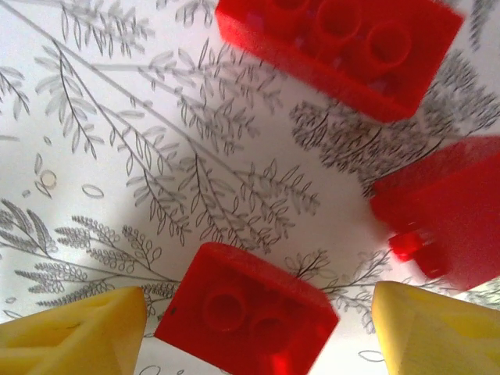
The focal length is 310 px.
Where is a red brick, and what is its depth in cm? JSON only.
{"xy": [246, 308], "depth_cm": 8.9}
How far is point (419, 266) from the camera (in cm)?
10.1
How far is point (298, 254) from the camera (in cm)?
11.3
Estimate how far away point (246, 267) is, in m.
0.089
